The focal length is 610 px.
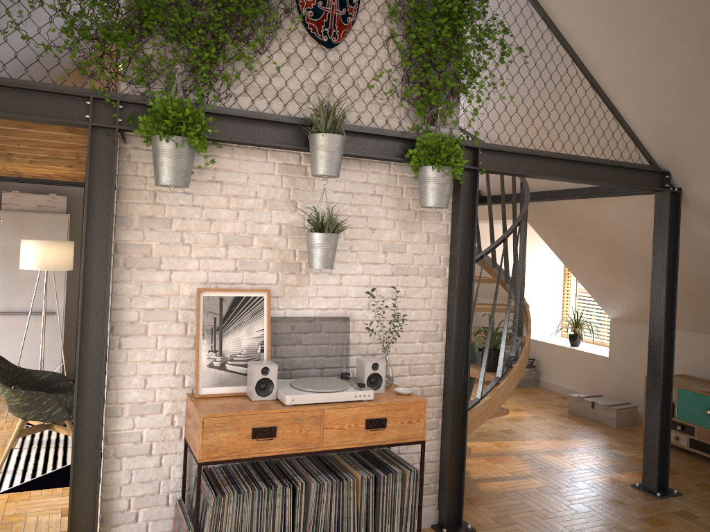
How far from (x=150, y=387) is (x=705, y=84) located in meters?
3.83

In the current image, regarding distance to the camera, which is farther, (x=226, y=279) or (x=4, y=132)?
(x=4, y=132)

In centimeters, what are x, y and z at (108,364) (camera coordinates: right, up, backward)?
(-129, -65, -321)

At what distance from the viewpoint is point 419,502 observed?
11.4ft

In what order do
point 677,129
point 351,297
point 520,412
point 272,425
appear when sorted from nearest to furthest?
point 272,425 < point 351,297 < point 677,129 < point 520,412

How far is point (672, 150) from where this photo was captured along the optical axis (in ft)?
14.9

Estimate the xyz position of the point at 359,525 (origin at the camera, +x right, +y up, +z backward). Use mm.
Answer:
(24, -1546, -3324)

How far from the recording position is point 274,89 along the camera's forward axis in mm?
3552

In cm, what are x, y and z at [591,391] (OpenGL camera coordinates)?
(292, -187, -759)

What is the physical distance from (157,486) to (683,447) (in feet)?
15.9

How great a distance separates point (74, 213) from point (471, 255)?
5.38 meters

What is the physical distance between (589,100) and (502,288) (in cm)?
453

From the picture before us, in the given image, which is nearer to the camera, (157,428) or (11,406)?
(157,428)

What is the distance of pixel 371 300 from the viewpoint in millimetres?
3826

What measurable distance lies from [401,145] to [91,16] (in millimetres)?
1864

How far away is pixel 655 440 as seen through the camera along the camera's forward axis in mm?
4753

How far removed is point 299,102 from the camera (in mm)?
3617

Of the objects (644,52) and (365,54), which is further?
(644,52)

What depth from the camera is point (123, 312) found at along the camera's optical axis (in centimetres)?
323

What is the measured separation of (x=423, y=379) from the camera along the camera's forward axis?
399 cm

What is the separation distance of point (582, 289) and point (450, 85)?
5732 millimetres

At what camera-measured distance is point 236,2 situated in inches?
131

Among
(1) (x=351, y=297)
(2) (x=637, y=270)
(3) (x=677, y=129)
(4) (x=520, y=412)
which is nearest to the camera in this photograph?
(1) (x=351, y=297)
